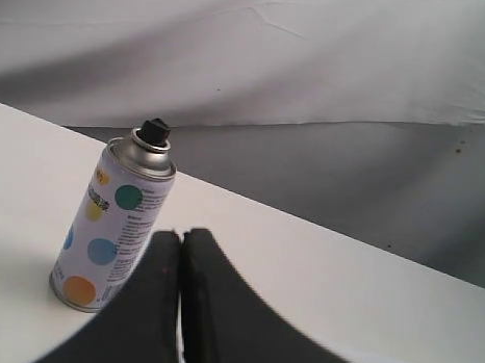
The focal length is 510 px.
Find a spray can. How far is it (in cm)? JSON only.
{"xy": [129, 186], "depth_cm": 36.9}
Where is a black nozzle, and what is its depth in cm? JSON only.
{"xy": [154, 132], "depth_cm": 37.8}
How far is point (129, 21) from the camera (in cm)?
88.9
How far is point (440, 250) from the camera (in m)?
1.139
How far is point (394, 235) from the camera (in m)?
1.120
